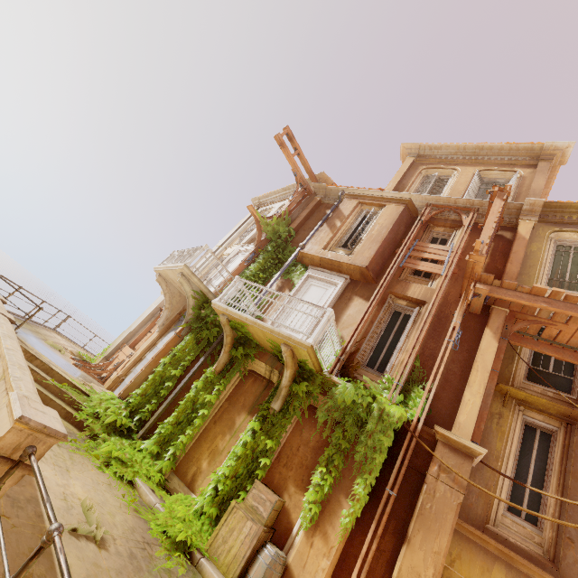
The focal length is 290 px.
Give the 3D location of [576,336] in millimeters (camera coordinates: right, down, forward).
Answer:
(7422, 1223, 7457)

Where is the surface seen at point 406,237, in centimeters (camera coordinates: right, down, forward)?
(432, -190, 1059)

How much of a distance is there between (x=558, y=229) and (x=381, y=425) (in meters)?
11.2

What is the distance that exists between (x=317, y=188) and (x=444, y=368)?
10102 mm

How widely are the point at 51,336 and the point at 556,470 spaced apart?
18.7 metres

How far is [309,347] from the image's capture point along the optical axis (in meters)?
6.76

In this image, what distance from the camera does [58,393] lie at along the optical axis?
25.3ft

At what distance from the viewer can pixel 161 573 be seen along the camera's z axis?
443cm

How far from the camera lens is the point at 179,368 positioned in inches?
369

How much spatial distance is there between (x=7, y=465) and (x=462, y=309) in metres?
9.30

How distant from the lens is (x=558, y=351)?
26.0 ft

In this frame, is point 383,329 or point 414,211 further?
point 414,211

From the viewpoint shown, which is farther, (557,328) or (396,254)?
(396,254)

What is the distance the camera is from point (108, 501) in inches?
206

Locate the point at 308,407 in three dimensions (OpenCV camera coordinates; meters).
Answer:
(0.52, 3.20, 7.79)

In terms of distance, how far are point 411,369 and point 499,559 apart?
13.3ft

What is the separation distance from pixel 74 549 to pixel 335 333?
249 inches

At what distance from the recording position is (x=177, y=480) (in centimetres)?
744

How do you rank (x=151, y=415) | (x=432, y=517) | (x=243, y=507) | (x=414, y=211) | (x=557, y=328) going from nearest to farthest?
(x=432, y=517), (x=243, y=507), (x=557, y=328), (x=151, y=415), (x=414, y=211)

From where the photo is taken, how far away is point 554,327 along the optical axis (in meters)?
7.60

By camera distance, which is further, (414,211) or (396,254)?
(414,211)

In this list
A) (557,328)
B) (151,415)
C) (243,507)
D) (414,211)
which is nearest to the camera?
(243,507)

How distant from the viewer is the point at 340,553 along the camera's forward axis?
5.74 meters
